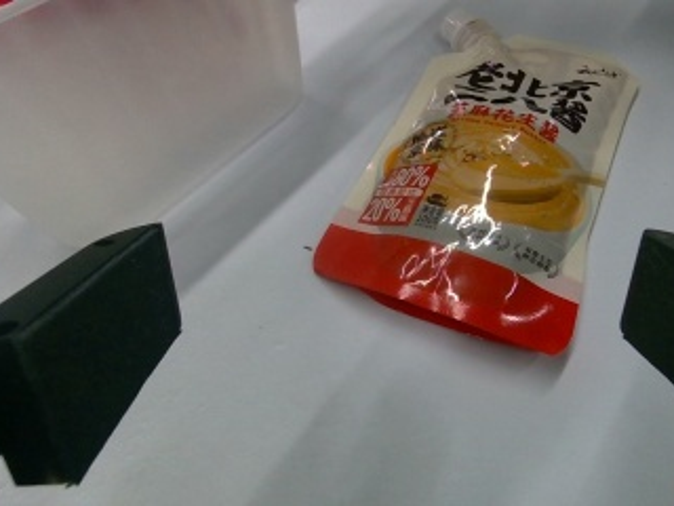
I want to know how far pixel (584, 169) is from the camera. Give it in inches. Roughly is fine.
Estimated at 7 in.
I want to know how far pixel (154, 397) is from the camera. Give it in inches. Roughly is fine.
Estimated at 6 in.
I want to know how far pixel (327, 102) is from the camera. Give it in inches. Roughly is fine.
Estimated at 9 in.
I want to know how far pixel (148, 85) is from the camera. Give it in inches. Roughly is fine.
Estimated at 6 in.
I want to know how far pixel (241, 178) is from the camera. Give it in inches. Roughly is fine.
Estimated at 8 in.
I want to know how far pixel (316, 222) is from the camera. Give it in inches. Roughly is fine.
Estimated at 7 in.
